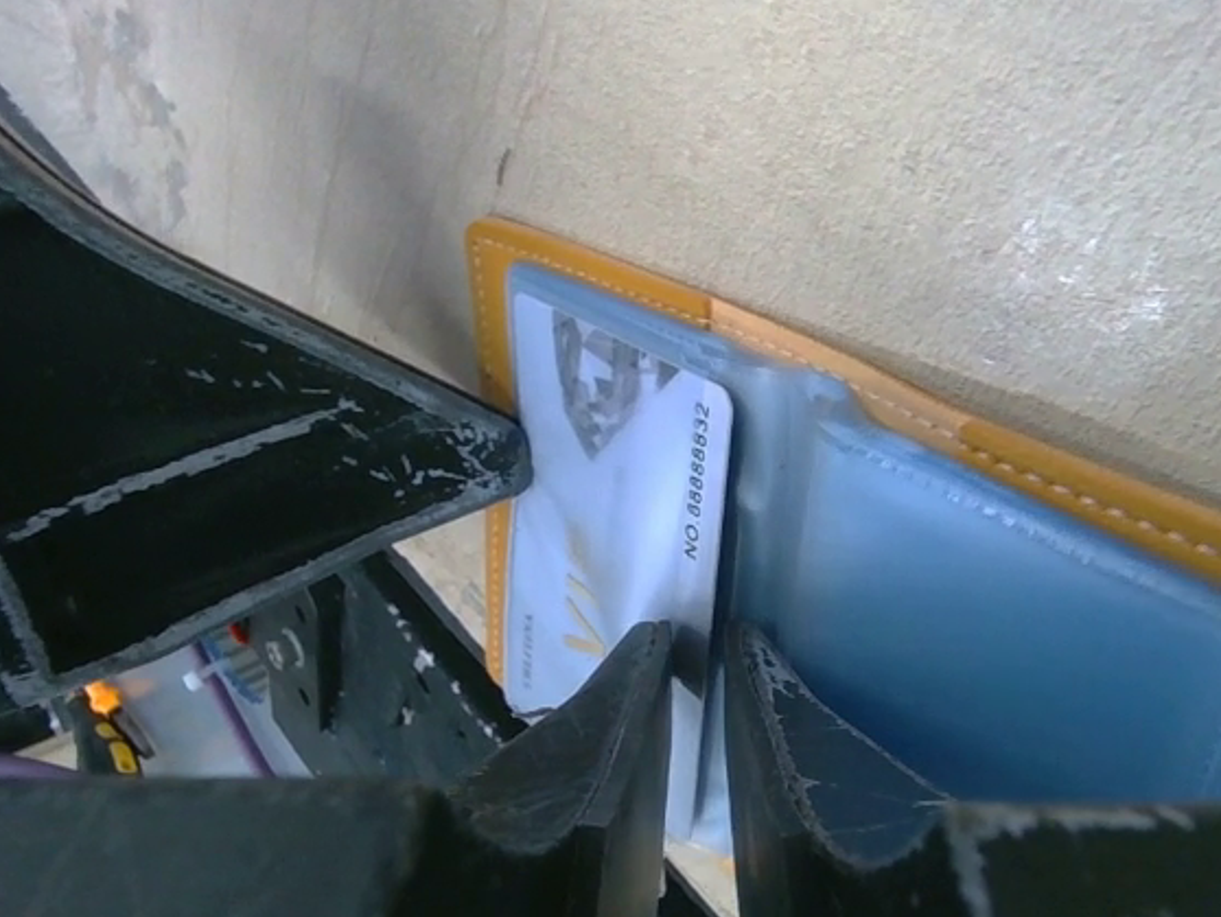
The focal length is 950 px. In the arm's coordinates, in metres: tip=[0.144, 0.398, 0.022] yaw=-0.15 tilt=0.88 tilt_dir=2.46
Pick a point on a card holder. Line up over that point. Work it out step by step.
Card holder: pixel (1090, 644)
Spot straight below the gripper: (735, 626)
Error right in the image: about 0.057 m
Error up in the image: about 0.025 m
Image right, in the arm's axes = (cos(yaw), sin(yaw)) = (cos(-0.15), sin(-0.15)) = (0.989, -0.149)
Image up, in the arm's axes = (-sin(yaw), cos(yaw)) = (0.149, 0.989)
Move = error right * image right + error up * image up = 0.057 * (0.989, -0.149) + 0.025 * (0.149, 0.989) = (0.060, 0.016) m
Goal = tip + move = (0.144, 0.398) + (0.060, 0.016) = (0.204, 0.414) m
Distance to move = sqrt(0.060^2 + 0.016^2) = 0.062 m
Lined up to begin with (within 0.02 m)? 0.062 >= 0.02, so no
